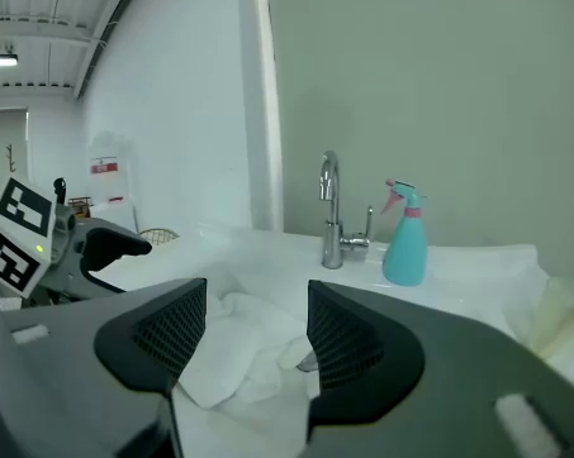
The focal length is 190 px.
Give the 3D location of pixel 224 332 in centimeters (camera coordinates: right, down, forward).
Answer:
(-10.7, 19.5, 33.4)

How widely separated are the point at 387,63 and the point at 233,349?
0.763 meters

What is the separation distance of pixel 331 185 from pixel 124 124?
147.9 cm

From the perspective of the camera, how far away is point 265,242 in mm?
558

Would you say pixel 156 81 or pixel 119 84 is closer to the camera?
pixel 156 81

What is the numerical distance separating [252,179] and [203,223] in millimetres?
297

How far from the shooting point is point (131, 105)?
0.813 meters

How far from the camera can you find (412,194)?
12.88 inches

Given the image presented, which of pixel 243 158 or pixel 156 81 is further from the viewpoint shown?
pixel 156 81

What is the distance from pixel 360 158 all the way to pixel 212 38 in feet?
2.200

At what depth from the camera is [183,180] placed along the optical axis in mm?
713

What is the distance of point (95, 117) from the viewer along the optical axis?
4.272 ft

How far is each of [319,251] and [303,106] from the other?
17.66 inches

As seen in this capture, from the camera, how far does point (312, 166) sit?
0.597 m

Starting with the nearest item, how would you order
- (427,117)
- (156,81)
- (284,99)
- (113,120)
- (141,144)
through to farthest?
(427,117)
(284,99)
(156,81)
(141,144)
(113,120)

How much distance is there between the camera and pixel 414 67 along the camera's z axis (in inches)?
14.58

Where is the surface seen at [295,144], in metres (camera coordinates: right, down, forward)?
(0.035, -0.277, 0.598)

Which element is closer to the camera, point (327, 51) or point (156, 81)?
point (327, 51)

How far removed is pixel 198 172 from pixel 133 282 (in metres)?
0.453

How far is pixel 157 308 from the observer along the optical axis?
0.062 metres

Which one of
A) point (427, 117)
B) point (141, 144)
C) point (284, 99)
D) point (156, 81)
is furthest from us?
point (141, 144)

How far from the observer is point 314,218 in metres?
0.650

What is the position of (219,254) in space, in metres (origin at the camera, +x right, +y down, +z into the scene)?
(-0.193, 0.080, 0.544)
